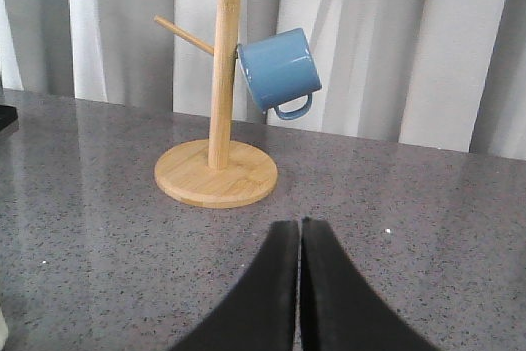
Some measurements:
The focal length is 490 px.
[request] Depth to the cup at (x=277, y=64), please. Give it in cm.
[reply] About 46.5cm
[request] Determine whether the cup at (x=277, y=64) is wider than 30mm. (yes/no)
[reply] Yes
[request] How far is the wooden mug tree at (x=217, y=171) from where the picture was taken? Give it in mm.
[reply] About 526mm
